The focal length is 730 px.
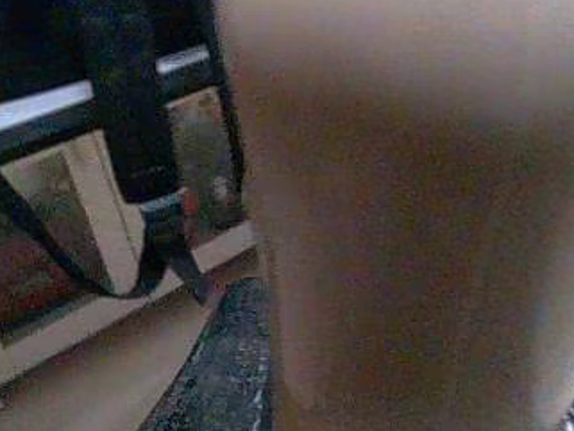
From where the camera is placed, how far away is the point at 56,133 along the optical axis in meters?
0.494

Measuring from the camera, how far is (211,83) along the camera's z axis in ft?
1.718

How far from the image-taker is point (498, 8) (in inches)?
1.77

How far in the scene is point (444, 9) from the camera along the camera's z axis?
4.5 centimetres

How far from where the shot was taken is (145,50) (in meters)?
0.447

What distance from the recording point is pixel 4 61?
49.2cm

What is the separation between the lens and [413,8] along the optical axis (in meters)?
0.046
